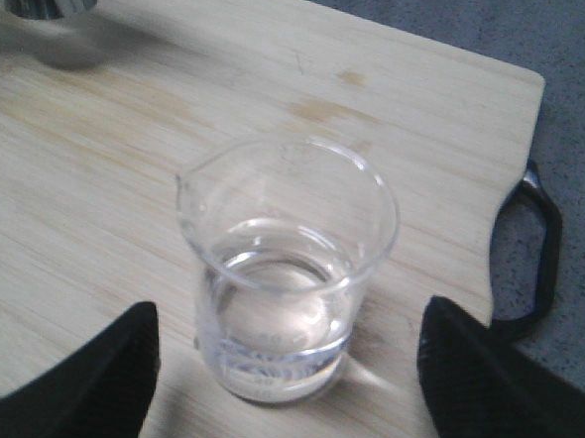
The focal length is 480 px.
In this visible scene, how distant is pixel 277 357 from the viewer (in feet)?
0.45

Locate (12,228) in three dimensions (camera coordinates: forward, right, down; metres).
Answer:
(0.169, -0.096, 0.003)

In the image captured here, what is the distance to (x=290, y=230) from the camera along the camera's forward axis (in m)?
0.18

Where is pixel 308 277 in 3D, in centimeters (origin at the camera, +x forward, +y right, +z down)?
(16.6, 0.6, 2.0)

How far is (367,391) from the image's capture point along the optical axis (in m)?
0.14

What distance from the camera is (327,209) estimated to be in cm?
18.9

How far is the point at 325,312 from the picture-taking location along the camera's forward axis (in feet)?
0.48

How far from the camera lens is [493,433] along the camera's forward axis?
0.08 metres

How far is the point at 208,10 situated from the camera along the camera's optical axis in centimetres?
29.4

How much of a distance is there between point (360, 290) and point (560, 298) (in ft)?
0.30

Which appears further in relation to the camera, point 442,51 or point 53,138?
point 442,51

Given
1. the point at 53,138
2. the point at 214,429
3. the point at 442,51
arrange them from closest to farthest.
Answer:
the point at 214,429 → the point at 53,138 → the point at 442,51

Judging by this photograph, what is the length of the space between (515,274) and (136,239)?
0.15 metres

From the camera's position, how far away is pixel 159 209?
0.18 metres

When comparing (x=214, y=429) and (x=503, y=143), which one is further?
(x=503, y=143)

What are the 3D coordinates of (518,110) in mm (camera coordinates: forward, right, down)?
(252, 118, -57)

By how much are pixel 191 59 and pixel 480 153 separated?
15.3 cm

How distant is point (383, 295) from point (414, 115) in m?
0.11

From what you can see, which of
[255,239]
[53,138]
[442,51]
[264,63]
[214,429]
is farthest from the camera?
[442,51]

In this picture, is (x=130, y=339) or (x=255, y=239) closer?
(x=130, y=339)

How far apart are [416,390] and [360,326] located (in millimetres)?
25

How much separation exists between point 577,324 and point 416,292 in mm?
71

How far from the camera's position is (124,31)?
26.7 centimetres
